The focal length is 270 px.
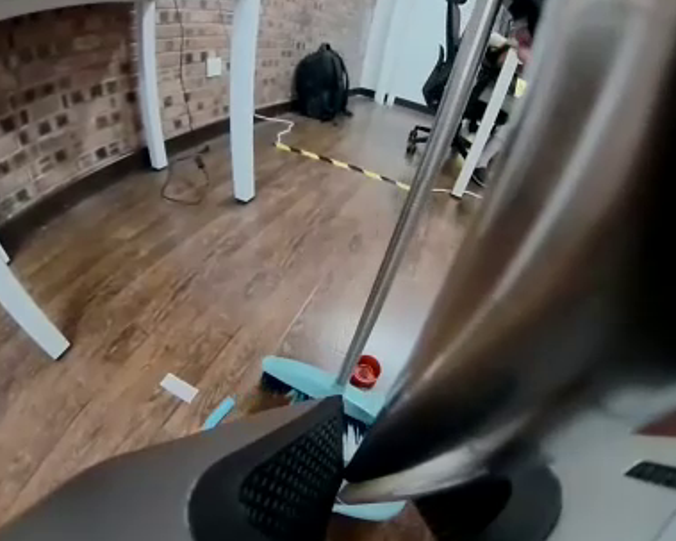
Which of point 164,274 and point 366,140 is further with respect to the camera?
point 366,140

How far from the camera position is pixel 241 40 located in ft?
1.935

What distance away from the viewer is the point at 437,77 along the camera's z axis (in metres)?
1.342

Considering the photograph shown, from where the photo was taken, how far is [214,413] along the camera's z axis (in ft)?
1.538

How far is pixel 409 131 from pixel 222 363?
2141mm

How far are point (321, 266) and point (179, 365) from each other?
44.0 cm

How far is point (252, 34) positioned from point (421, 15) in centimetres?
252.7

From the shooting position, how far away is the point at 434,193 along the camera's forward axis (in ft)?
4.049

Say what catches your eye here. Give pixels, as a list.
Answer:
- broom pole (430, 149)

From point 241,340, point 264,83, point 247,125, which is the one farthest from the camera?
point 264,83

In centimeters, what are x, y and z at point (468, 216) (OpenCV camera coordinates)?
(58.9, -24.4, 112.4)

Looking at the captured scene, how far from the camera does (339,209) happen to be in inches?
39.60

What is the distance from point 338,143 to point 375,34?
6.486 feet

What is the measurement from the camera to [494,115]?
943 mm

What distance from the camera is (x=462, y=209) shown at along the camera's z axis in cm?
116.7

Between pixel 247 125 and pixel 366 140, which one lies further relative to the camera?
pixel 366 140

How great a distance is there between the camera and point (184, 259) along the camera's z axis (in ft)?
2.383

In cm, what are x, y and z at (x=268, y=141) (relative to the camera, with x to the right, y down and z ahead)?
(-39.2, -69.8, 138.5)
